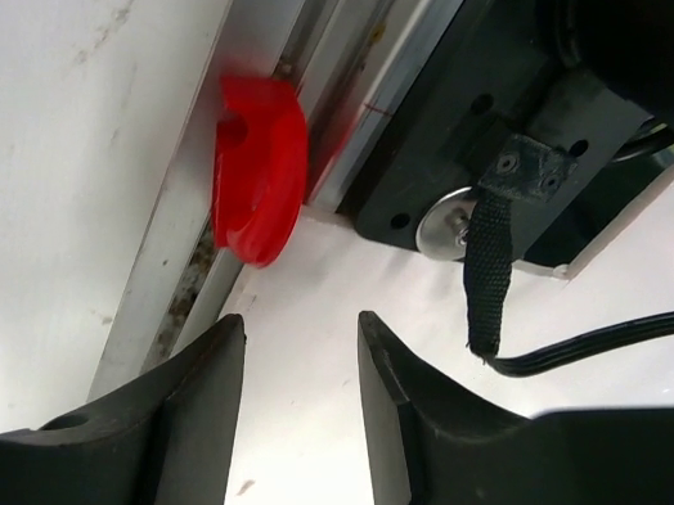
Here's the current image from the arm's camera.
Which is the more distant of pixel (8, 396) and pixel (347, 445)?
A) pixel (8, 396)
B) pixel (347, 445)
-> B)
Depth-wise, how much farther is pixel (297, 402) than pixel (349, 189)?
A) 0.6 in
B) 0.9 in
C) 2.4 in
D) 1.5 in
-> C)
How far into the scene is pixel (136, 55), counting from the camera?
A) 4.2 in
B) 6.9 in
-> A)
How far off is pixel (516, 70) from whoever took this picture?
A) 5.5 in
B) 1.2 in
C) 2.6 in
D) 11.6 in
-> A)
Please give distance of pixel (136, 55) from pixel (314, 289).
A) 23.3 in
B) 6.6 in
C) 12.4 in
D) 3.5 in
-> D)
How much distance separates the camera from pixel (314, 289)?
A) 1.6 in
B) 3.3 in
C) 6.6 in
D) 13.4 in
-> C)
